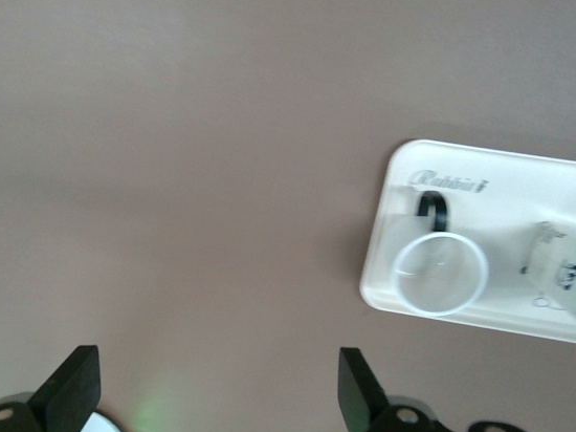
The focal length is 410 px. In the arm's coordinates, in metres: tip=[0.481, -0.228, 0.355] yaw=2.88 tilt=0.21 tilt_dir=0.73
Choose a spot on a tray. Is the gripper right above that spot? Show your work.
Tray: at (500, 194)
Spot straight below the gripper: (268, 191)
Offset right in the picture ≈ 0.273 m
Offset up in the picture ≈ 0.000 m
Picture right, in the arm's axes = (cos(yaw), sin(yaw)) = (cos(2.88), sin(2.88)) = (-0.966, 0.259)
Picture up, in the arm's axes = (-sin(yaw), cos(yaw)) = (-0.259, -0.966)
Move = offset right * picture right + offset up * picture up = 0.273 * (-0.966, 0.259) + 0.000 * (-0.259, -0.966) = (-0.264, 0.071) m
Target = tip + move = (0.481, -0.228) + (-0.264, 0.071) = (0.217, -0.157) m
Length of the move = sqrt((-0.264)^2 + 0.071^2) = 0.273 m
Lined up (within 0.02 m)? 0.273 >= 0.02, so no
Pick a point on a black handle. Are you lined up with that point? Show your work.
Black handle: at (433, 199)
Spot straight below the gripper: (268, 191)
Offset right in the picture ≈ 0.180 m
Offset up in the picture ≈ 0.004 m
Picture right, in the arm's axes = (cos(yaw), sin(yaw)) = (cos(2.88), sin(2.88)) = (-0.966, 0.259)
Picture up, in the arm's axes = (-sin(yaw), cos(yaw)) = (-0.259, -0.966)
Move = offset right * picture right + offset up * picture up = 0.180 * (-0.966, 0.259) + 0.004 * (-0.259, -0.966) = (-0.175, 0.043) m
Target = tip + move = (0.481, -0.228) + (-0.175, 0.043) = (0.306, -0.185) m
Length of the move = sqrt((-0.175)^2 + 0.043^2) = 0.180 m
Lined up (within 0.02 m)? 0.180 >= 0.02, so no
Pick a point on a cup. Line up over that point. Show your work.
Cup: at (440, 271)
Spot straight below the gripper: (268, 191)
Offset right in the picture ≈ 0.216 m
Offset up in the picture ≈ -0.099 m
Picture right, in the arm's axes = (cos(yaw), sin(yaw)) = (cos(2.88), sin(2.88)) = (-0.966, 0.259)
Picture up, in the arm's axes = (-sin(yaw), cos(yaw)) = (-0.259, -0.966)
Move = offset right * picture right + offset up * picture up = 0.216 * (-0.966, 0.259) + (-0.099) * (-0.259, -0.966) = (-0.183, 0.152) m
Target = tip + move = (0.481, -0.228) + (-0.183, 0.152) = (0.298, -0.076) m
Length of the move = sqrt((-0.183)^2 + 0.152^2) = 0.238 m
Lined up before moving (within 0.02 m)? 0.238 >= 0.02, so no
